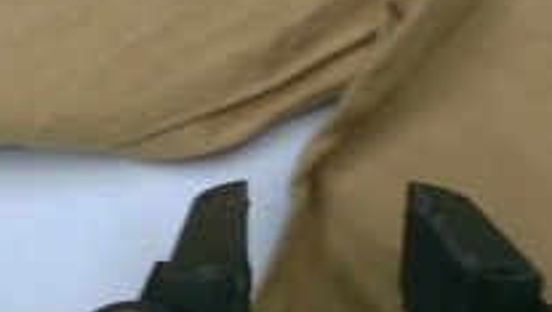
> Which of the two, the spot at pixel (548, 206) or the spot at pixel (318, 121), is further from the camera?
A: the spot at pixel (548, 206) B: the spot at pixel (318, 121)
B
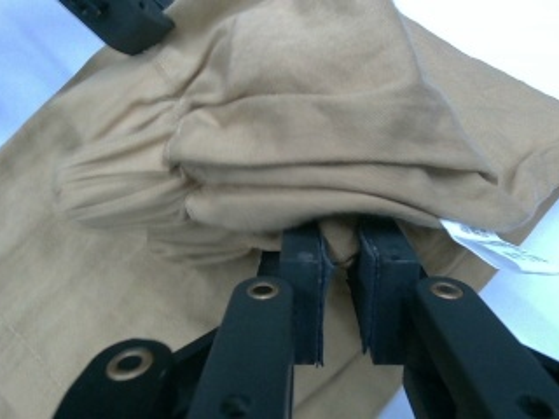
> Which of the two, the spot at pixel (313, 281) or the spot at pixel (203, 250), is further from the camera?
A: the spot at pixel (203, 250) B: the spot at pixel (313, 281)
A
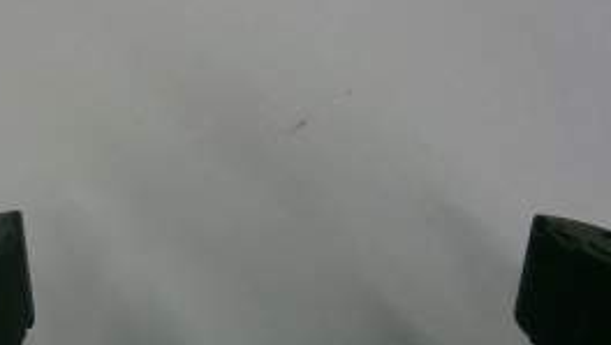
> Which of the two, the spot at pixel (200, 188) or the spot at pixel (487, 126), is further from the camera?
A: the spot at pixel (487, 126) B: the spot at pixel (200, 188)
A
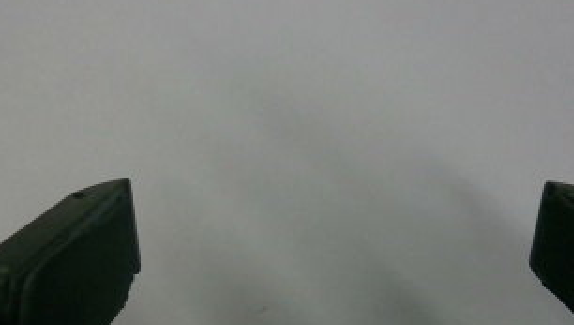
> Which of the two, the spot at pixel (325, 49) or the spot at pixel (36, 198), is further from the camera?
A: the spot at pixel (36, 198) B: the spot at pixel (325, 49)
B
